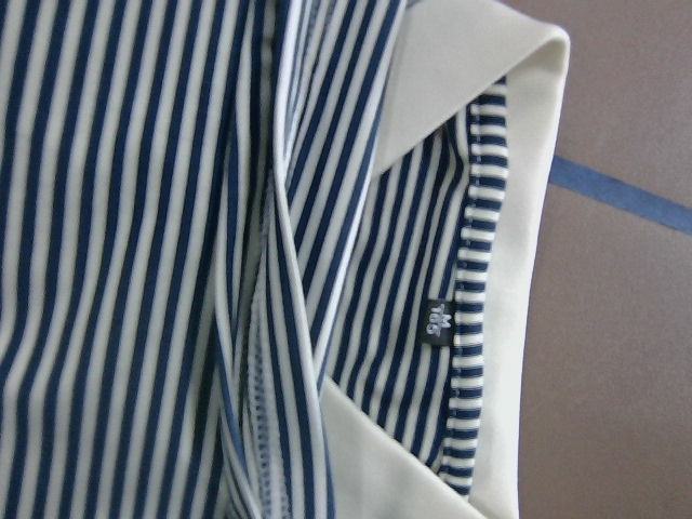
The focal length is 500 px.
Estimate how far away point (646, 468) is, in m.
0.195
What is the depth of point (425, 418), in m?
0.159
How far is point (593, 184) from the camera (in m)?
0.182
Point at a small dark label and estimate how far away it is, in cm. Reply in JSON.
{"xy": [436, 330], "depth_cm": 15.4}
